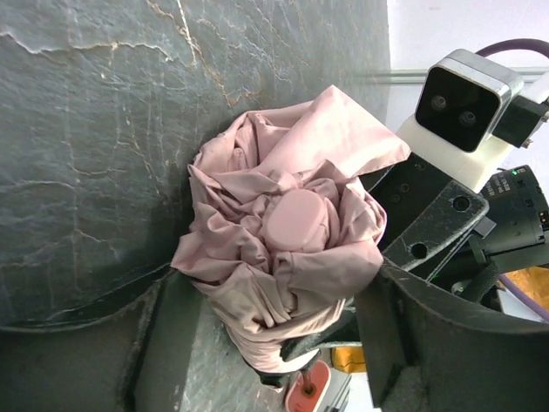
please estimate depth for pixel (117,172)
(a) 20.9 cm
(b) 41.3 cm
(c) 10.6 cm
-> (c)
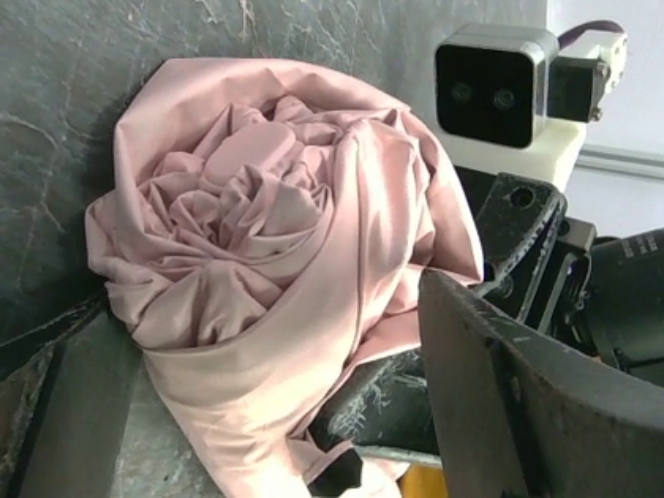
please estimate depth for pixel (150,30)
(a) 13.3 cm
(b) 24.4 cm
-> (a)
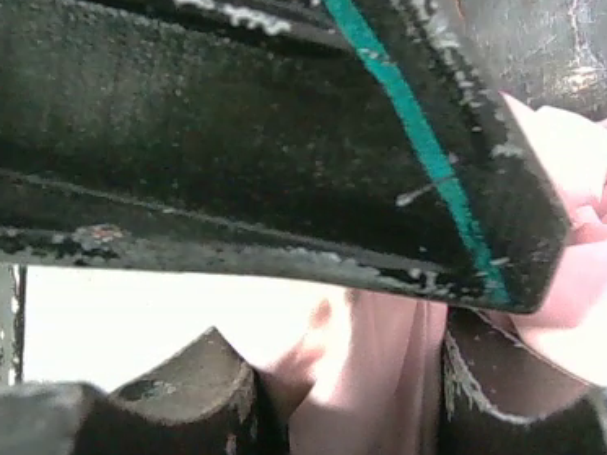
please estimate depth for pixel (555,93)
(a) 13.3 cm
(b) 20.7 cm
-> (a)
